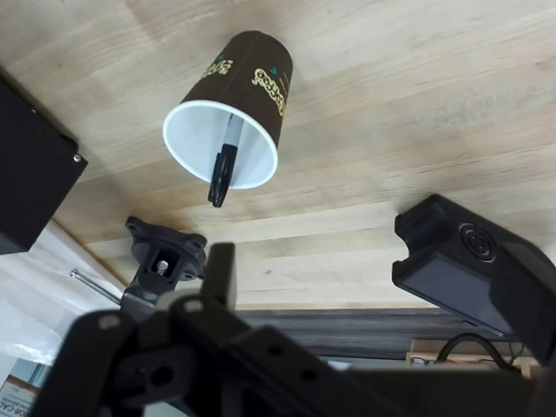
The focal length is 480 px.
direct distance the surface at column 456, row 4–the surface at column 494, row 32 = 35 millimetres
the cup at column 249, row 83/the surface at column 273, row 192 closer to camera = the cup at column 249, row 83
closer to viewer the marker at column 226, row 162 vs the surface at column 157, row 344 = the surface at column 157, row 344
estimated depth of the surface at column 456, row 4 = 331 millimetres
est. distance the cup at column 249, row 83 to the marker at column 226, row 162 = 62 millimetres
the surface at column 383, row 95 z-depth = 407 millimetres
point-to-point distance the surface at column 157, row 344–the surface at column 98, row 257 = 780 millimetres
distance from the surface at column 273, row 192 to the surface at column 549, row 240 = 299 millimetres
